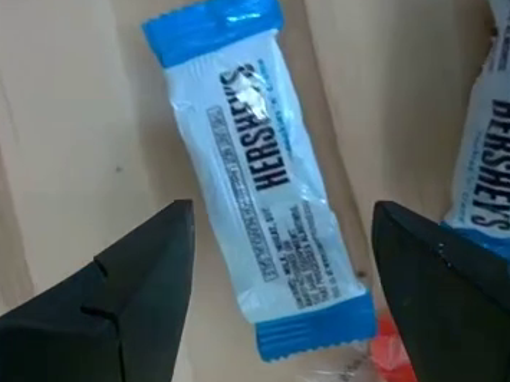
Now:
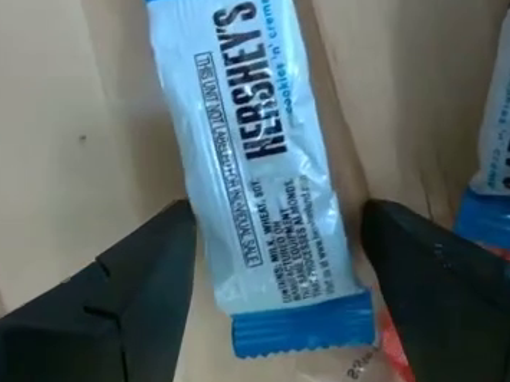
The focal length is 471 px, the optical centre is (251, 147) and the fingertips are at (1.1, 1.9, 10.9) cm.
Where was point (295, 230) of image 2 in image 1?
[302, 246]
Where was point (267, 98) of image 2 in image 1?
[270, 139]
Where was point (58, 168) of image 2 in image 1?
[95, 194]
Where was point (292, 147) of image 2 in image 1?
[293, 178]
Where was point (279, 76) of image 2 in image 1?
[278, 121]
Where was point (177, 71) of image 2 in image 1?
[193, 123]
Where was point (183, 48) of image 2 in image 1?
[197, 104]
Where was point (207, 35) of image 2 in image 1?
[216, 92]
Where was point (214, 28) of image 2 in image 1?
[222, 86]
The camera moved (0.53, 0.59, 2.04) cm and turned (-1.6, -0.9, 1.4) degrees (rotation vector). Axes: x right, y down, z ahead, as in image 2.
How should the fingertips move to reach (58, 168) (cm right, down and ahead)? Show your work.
Same point in image 1: (95, 194)
Lens distortion: small
Corrected for the turn = (95, 194) rotated by (1.6, 0.9, -1.4) degrees = (105, 184)
Shift in x = 105 − 58 = 47 px
Pixels from centre = 105 − 251 = -146 px
Depth = (focal length × move right − pixels from centre × move ahead) / shift = (471 × 0.53 − (-146) × 2.04) / 47 = (249.63 − (-297.84)) / 47 = 547.47 / 47 = 11.6 cm
Right of the camera = (x − centre x) × depth / focal length = (58 − 251) × 11.6 / 471 = -4.8 cm
Down from the camera = (y − centre y) × depth / focal length = (168 − 147) × 11.6 / 471 = 0.5 cm
From the fingertips = (right, down, depth) − fingertips = (-4.8, 0.5, 11.6) − (1.1, 1.9, 10.9) = (-5.9, -1.4, 0.7) cm
Would closing now pinch that exact spot? no
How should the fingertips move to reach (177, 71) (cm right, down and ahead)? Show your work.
Same point in image 1: (193, 123)
Lens distortion: small
Corrected for the turn = (193, 123) rotated by (1.6, 0.9, -1.4) degrees = (200, 111)
Shift in y = 111 − 71 = 40 px
Pixels from centre = 111 − 147 = -36 px
Depth = (focal length × move down − pixels from centre × move ahead) / shift = (471 × 0.59 − (-36) × 2.04) / 40 = (277.89 − (-73.44)) / 40 = 351.33 / 40 = 8.8 cm
Right of the camera = (x − centre x) × depth / focal length = (177 − 251) × 8.8 / 471 = -1.4 cm
Down from the camera = (y − centre y) × depth / focal length = (71 − 147) × 8.8 / 471 = -1.4 cm
From the fingertips = (right, down, depth) − fingertips = (-1.4, -1.4, 8.8) − (1.1, 1.9, 10.9) = (-2.5, -3.3, -2.1) cm
Would closing now pinch that exact spot? no
